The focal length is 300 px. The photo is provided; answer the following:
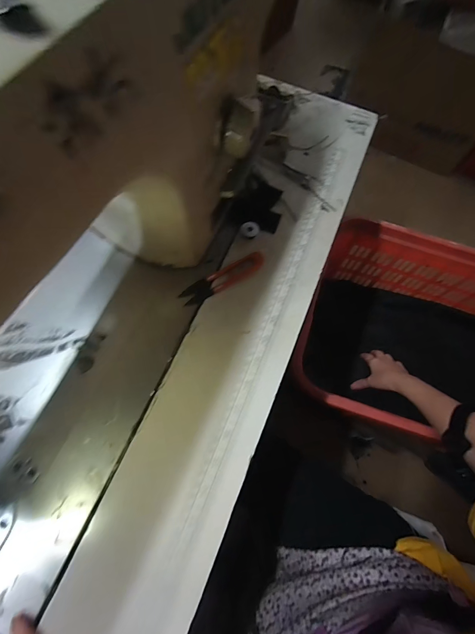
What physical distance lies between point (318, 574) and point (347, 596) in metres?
0.043

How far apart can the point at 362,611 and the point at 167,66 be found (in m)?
0.518

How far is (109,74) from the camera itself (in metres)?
0.133

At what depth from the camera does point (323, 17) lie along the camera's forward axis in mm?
1718

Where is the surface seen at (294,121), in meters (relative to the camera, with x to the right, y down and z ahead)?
(0.081, -0.276, 0.423)

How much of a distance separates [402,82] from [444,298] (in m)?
0.997

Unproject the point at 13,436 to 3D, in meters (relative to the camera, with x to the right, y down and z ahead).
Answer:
(-0.202, 0.108, 0.269)

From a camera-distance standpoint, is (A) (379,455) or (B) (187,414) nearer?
(B) (187,414)

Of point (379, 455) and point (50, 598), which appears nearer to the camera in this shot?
point (50, 598)

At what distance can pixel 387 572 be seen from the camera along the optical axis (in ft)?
1.173

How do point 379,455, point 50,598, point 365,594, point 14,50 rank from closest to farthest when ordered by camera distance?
point 14,50, point 50,598, point 365,594, point 379,455

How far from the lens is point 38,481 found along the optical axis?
10.22 inches

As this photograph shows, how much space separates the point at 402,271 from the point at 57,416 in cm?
79.2

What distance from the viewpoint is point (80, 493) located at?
0.258m

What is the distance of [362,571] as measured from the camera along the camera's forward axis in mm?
365

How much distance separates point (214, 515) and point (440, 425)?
34.8cm

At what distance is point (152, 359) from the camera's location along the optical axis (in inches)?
11.83

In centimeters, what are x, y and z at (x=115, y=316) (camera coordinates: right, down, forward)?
(-12.8, 0.0, 31.4)

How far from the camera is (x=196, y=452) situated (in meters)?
0.274

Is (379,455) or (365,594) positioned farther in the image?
(379,455)

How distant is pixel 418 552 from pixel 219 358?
365 mm

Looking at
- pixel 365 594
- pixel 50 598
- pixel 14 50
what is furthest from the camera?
pixel 365 594

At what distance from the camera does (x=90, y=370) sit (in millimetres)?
294
